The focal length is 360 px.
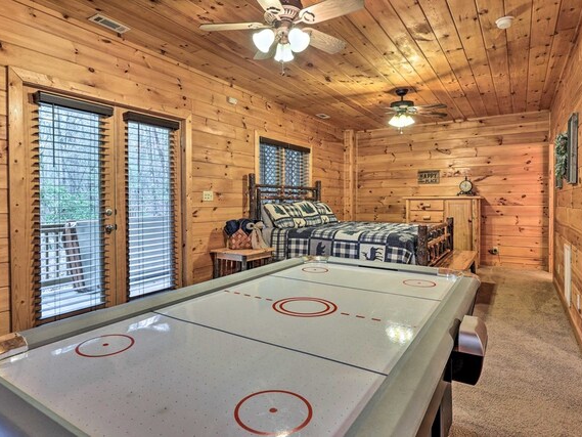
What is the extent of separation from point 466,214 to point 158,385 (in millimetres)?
5430

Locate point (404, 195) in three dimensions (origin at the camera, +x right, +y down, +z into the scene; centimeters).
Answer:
(200, -40, 637)

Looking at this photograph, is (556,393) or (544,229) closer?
(556,393)

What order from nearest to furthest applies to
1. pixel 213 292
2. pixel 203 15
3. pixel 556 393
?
pixel 213 292, pixel 556 393, pixel 203 15

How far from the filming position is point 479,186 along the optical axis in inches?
228

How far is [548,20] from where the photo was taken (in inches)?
106

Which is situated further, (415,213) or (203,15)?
(415,213)

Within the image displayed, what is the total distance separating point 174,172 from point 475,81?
11.2 feet

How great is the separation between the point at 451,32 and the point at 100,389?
3.27 metres

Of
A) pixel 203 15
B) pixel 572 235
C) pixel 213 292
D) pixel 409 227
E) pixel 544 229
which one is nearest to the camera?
pixel 213 292

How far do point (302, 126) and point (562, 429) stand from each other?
179 inches

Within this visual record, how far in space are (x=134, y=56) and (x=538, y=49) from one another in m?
3.51

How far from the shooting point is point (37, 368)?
0.85 m

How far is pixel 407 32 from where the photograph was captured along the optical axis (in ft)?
9.42

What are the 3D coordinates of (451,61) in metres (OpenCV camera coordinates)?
(1.55, -1.51, 3.48)

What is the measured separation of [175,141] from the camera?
11.3 feet

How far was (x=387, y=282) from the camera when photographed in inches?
65.8

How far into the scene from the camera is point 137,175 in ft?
10.2

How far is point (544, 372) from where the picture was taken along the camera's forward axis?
231cm

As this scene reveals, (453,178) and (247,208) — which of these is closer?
(247,208)

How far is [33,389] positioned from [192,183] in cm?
293

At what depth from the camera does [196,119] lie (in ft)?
11.9

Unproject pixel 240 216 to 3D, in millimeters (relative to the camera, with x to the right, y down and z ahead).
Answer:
(-586, -23, 4239)
